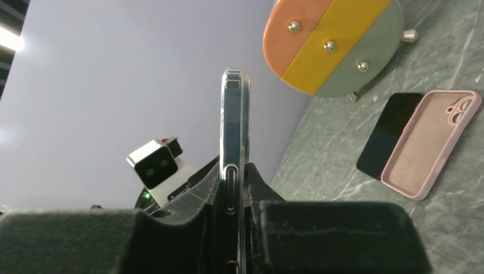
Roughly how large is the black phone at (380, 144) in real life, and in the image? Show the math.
Real span: about 14.6 cm
Endpoints: (366, 173), (408, 93)
Span in the image = sqrt((408 - 366)^2 + (173 - 93)^2) = 90 px
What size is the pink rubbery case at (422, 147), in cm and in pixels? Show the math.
Real span: about 15.4 cm
Endpoints: (397, 192), (457, 90)
Span in the image = sqrt((457 - 397)^2 + (192 - 90)^2) = 118 px
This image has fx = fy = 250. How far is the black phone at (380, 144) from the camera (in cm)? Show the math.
Distance from the camera = focal length * real span / span in the image = 250 * 14.6 / 90 = 40.6 cm
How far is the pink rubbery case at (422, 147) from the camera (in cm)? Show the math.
Distance from the camera = focal length * real span / span in the image = 250 * 15.4 / 118 = 32.6 cm
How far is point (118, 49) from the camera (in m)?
0.722
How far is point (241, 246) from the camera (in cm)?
10.1
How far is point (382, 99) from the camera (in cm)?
46.3
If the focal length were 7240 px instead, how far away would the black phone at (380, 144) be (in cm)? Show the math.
Distance from the camera = focal length * real span / span in the image = 7240 * 14.6 / 90 = 1174.5 cm
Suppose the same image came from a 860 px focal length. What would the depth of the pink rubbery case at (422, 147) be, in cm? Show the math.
Distance from the camera = focal length * real span / span in the image = 860 * 15.4 / 118 = 112.2 cm
